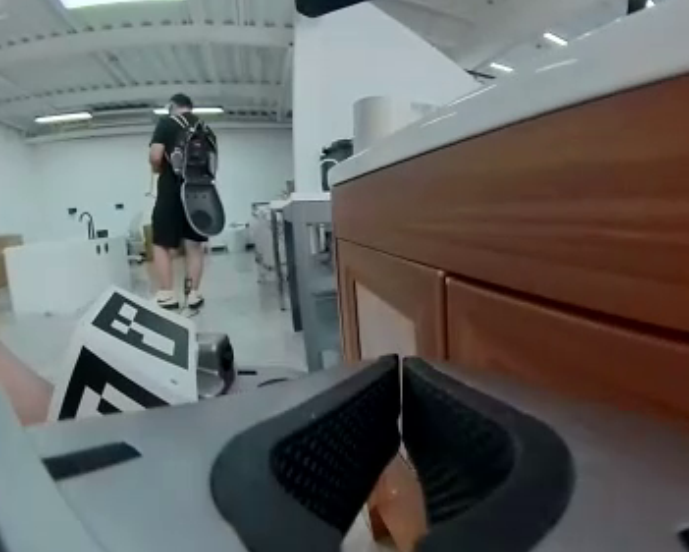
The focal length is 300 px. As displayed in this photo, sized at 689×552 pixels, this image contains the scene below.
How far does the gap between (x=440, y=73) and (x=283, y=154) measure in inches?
131.24

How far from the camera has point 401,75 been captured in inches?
142.00

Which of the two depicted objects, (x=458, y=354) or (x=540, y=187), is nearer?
(x=540, y=187)

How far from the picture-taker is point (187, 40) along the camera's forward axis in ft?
8.759

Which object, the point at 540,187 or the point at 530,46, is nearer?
the point at 540,187

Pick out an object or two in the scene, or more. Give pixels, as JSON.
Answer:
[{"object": "person", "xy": [169, 195]}]

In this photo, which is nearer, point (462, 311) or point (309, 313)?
point (462, 311)

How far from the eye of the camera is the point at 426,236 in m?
0.216

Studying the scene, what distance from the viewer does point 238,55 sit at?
3.443 m

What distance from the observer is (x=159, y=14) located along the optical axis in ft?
7.636

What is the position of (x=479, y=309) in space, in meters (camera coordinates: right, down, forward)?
(0.081, 0.023, 0.172)

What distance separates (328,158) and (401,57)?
8.604 feet

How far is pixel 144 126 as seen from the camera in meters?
4.884

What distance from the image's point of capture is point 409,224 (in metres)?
0.238

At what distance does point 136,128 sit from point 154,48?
7.802ft

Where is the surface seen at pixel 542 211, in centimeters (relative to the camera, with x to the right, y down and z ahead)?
(9.1, -2.7, 11.5)

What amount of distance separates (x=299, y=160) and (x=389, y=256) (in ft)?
9.760

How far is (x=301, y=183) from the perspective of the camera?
9.946 feet
